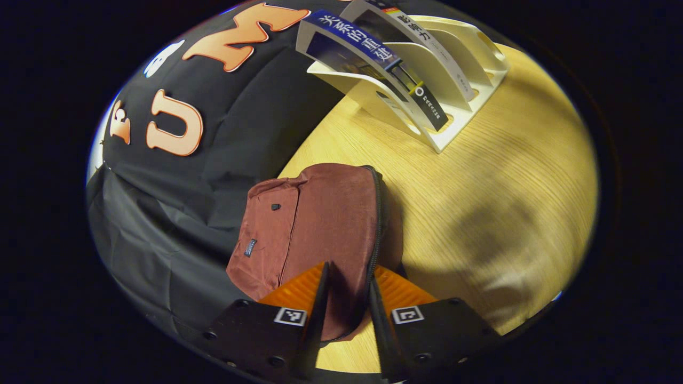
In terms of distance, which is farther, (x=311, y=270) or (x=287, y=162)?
(x=287, y=162)

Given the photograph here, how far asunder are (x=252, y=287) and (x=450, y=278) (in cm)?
32.8

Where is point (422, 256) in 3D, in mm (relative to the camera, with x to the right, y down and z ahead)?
(97, 80, 172)

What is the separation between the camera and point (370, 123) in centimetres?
35.6

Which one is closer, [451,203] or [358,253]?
[358,253]

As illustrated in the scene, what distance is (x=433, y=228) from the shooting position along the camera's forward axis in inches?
7.01

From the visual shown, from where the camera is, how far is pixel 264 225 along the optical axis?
1.118 feet

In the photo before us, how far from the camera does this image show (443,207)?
179mm

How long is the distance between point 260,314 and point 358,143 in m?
0.369

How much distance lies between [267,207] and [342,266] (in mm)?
278

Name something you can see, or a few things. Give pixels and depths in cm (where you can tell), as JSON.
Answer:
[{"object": "dark red fabric schoolbag", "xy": [314, 229], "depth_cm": 20.1}, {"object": "light wooden table", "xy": [496, 213]}, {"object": "cream plastic slotted bookshelf", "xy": [443, 80]}, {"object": "white-and-black-spined book", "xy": [443, 58]}, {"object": "black cloth wall", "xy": [169, 216]}, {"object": "blue-spined book", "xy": [358, 42]}]

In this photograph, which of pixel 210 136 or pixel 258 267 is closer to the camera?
pixel 258 267

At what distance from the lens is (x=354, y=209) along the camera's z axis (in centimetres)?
15.7

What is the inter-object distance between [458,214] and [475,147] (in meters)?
0.104

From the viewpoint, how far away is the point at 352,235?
14.3 centimetres

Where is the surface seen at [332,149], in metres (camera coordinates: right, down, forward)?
(-0.020, -0.139, 0.428)

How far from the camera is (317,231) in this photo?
0.193 meters

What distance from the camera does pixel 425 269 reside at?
0.533 ft
